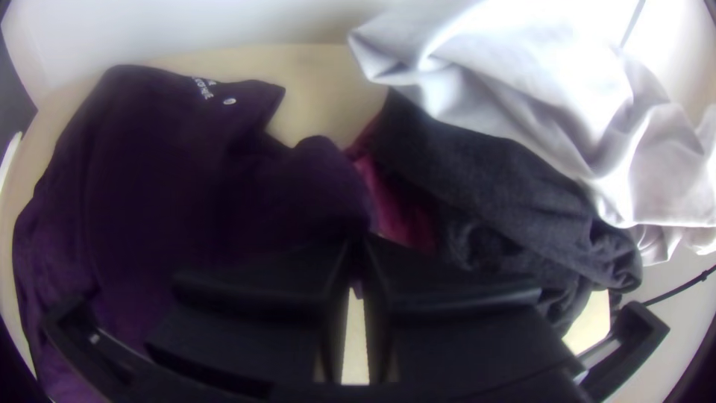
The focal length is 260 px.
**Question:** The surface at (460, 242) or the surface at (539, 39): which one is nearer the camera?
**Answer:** The surface at (539, 39), by the look of it.

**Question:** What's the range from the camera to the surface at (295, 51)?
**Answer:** The camera is 282 mm from the surface at (295, 51).

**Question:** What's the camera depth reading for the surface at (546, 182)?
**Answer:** 99 mm from the camera.

